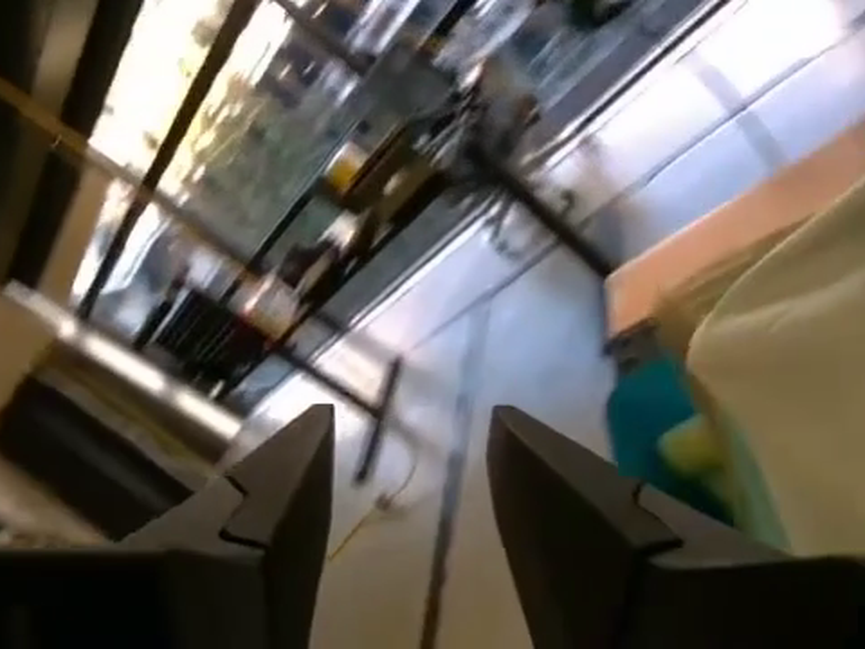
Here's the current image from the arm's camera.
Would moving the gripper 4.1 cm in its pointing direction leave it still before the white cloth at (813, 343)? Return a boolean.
true
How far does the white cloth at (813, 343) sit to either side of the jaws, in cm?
13.9 cm right
